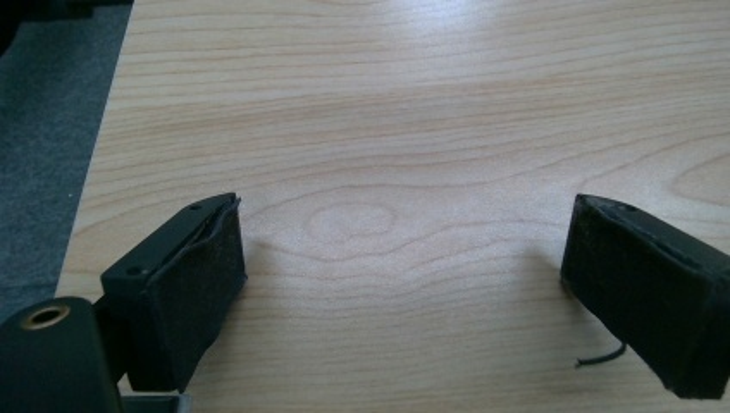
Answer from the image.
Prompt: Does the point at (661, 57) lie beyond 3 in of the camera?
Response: yes

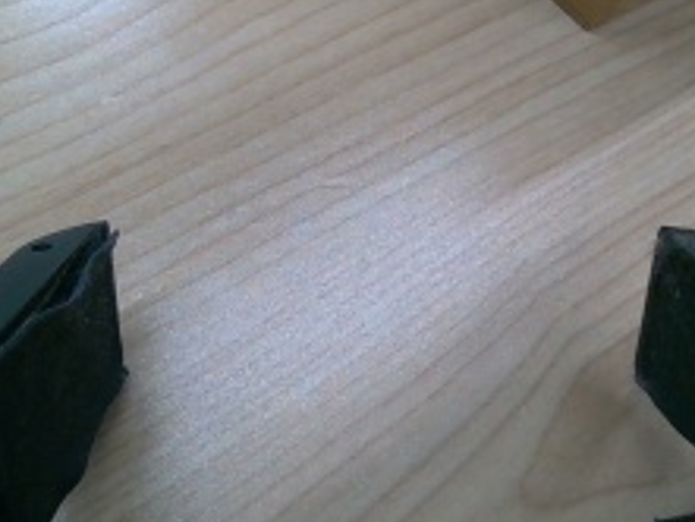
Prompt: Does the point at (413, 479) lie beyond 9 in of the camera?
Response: no

